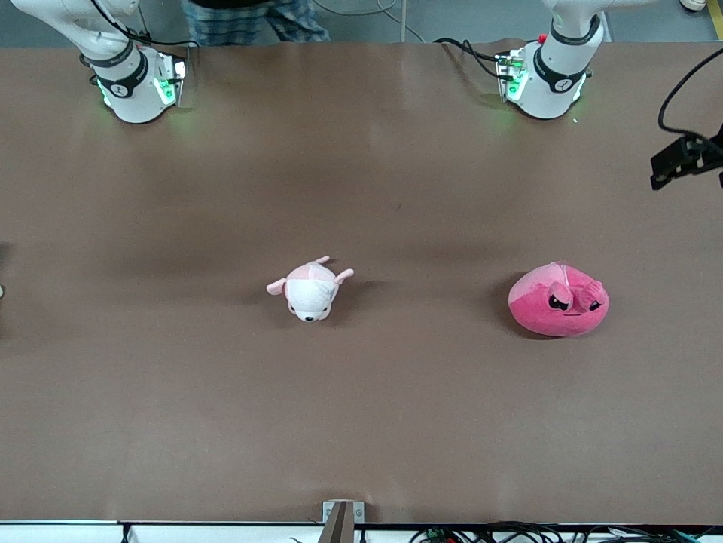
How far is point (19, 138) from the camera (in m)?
1.282
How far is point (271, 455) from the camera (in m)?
1.003
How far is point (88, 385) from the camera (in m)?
1.059
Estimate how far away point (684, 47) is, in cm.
136.1
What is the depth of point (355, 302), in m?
1.112
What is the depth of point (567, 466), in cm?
98.2
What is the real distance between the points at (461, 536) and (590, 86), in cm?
113.2
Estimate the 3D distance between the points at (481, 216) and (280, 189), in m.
0.488
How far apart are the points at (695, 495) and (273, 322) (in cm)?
90.4
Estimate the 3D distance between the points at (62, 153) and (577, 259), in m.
1.285
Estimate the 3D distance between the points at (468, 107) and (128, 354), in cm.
102.2
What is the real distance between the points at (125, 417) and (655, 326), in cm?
115.1
